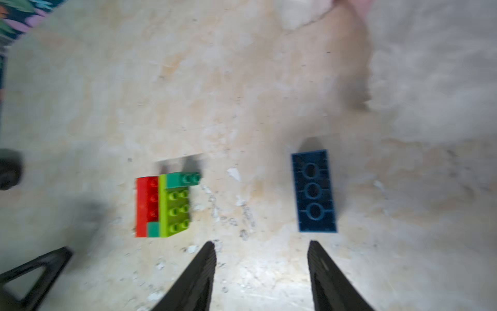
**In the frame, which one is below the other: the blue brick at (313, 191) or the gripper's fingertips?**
The gripper's fingertips

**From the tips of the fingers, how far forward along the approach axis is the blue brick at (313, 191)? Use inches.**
2.5 inches

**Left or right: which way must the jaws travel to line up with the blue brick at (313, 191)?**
Right

